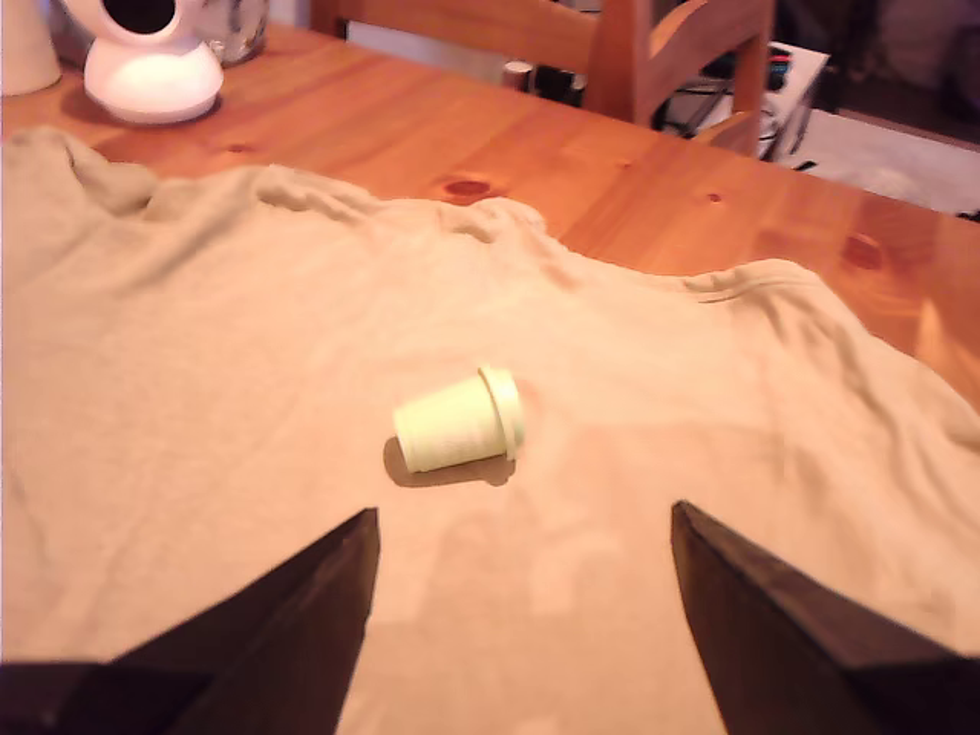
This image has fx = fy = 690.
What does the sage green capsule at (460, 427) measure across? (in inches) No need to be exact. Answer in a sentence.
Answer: The sage green capsule at (460, 427) is approximately 1 in in width.
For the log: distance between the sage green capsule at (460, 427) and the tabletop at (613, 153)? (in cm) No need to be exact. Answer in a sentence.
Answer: The distance separating the sage green capsule at (460, 427) and the tabletop at (613, 153) is roughly 29 cm.
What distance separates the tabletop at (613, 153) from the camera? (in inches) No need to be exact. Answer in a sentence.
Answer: The distance between the lens and the tabletop at (613, 153) is 18 in.
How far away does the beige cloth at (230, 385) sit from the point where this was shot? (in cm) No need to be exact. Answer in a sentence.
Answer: The camera sees the beige cloth at (230, 385) at a depth of 27 cm.
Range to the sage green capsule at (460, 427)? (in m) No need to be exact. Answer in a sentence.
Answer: From the lens, the sage green capsule at (460, 427) is about 0.24 m away.
